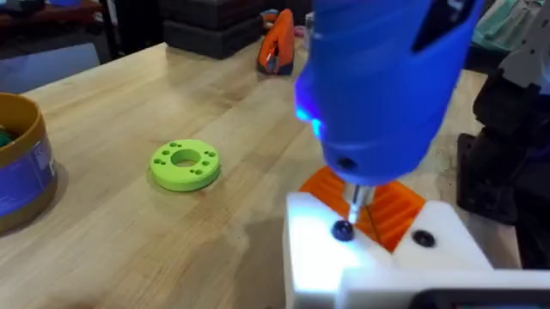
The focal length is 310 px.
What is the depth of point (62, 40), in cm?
233.3
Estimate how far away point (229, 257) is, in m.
0.323
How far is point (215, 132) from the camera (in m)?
0.499
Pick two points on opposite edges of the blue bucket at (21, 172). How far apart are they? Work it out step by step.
True size ≈ 13.3 cm
Edge pixels: (28, 99), (28, 221)
Size in pixels = 221 − 99 = 122 px
